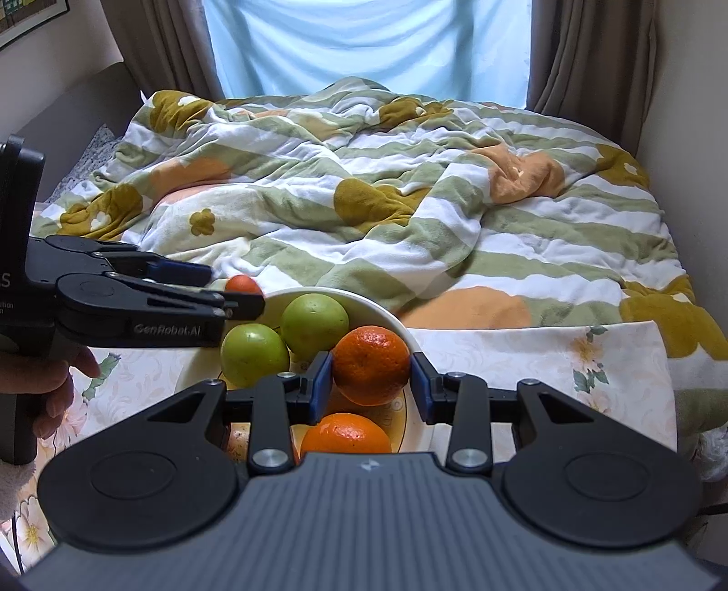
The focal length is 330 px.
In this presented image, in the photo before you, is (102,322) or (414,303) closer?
(102,322)

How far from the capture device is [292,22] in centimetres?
102.8

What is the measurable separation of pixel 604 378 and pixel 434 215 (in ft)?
1.24

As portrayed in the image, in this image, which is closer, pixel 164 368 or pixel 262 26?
pixel 164 368

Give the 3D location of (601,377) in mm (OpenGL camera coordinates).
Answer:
(196, -82, -228)

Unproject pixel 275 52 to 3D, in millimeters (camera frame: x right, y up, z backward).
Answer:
(-380, 937, -1137)

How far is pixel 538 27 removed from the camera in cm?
76.7

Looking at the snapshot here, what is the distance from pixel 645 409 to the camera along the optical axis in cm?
19.4

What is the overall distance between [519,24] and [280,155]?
983 millimetres

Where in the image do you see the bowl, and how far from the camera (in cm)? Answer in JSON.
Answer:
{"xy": [364, 300], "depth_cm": 26.1}

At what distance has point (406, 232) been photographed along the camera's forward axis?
20.16 inches

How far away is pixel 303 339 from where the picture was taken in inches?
9.25

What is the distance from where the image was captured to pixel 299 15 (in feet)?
3.28

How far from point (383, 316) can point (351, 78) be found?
1.08m

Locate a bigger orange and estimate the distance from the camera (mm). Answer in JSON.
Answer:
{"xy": [371, 364], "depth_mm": 125}

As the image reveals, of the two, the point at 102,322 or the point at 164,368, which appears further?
the point at 164,368

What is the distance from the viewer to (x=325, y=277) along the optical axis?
0.52 m

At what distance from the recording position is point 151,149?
82.4 centimetres

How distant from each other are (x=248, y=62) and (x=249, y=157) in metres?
0.79
